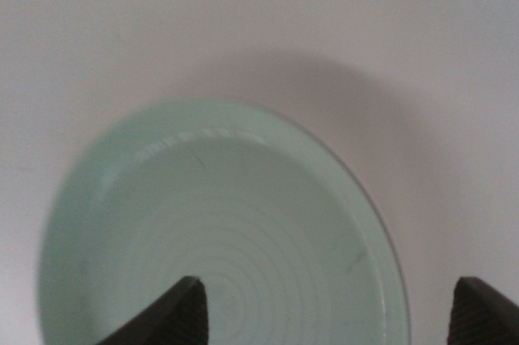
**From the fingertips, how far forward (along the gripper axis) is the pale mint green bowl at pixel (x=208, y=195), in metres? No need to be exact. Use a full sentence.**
Counting only the direction the gripper points, the pale mint green bowl is ahead of the jaw tips by 0.11 meters.

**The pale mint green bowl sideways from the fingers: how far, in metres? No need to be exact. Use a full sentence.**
The TCP must translate sideways to align with the pale mint green bowl, by 0.05 meters to the left.

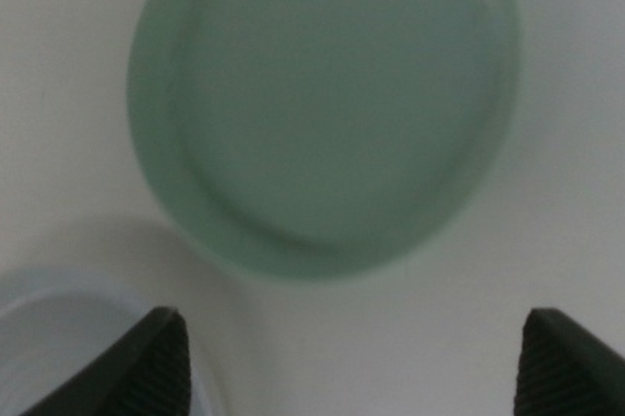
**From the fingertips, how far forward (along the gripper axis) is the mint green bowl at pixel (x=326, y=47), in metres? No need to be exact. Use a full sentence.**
Counting only the direction the gripper points, the mint green bowl is ahead of the jaw tips by 0.22 meters.

